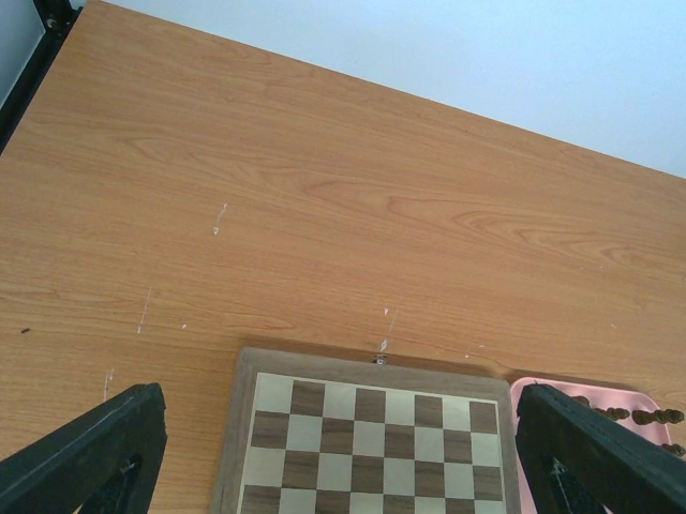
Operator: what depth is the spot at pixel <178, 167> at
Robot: 46.9 cm
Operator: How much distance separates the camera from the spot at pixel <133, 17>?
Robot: 53.4 cm
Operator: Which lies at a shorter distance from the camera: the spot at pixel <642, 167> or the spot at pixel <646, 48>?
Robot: The spot at pixel <646, 48>
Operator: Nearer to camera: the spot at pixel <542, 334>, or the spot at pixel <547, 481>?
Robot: The spot at pixel <547, 481>
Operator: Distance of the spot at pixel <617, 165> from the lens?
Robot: 69.0 cm
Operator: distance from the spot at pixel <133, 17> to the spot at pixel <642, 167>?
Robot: 81.5 cm
